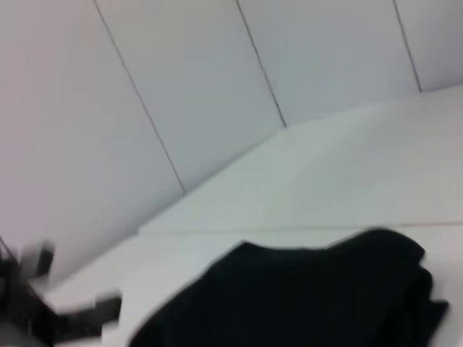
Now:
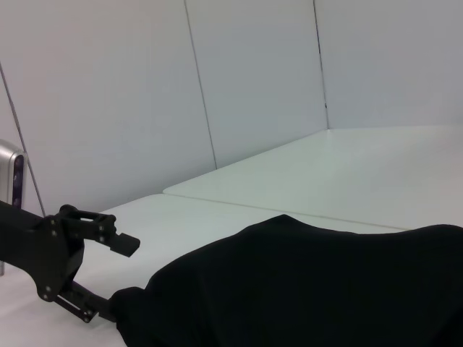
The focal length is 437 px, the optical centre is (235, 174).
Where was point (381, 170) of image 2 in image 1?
[334, 162]
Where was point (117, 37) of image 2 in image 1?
[54, 97]
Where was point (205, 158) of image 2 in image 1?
[171, 187]
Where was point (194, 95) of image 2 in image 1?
[144, 130]
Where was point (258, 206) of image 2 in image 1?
[226, 228]
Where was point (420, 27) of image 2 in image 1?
[340, 12]
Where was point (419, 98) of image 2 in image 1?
[357, 78]
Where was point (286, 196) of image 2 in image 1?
[250, 212]
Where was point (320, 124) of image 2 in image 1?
[274, 124]
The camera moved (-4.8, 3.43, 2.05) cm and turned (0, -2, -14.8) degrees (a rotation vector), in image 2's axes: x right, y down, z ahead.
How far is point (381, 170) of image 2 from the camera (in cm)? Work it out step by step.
Match in image 1: (334, 162)
Lens distortion: small
Corrected for the turn = (334, 162) rotated by (0, 2, 14.8) degrees = (350, 190)
Parallax in x = 350 - 381 = -31 px
Pixels from centre = 350 - 235 = 115 px
Depth = (focal length * move right - pixels from centre * move ahead) / parallax = (437 * (-4.8) - 115 * 2.05) / (-31) = (-2097.6 - 235.75) / (-31) = -2333.35 / (-31) = 75.3 cm
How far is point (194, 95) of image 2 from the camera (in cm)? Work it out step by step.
Match in image 1: (144, 130)
Lens distortion: small
Corrected for the turn = (144, 130) rotated by (0, 2, 14.8) degrees = (174, 111)
Parallax in x = 174 - 194 = -20 px
Pixels from centre = 174 - 235 = -61 px
Depth = (focal length * move right - pixels from centre * move ahead) / parallax = (437 * (-4.8) - (-61) * 2.05) / (-20) = (-2097.6 - (-125.05)) / (-20) = -1972.55 / (-20) = 98.6 cm
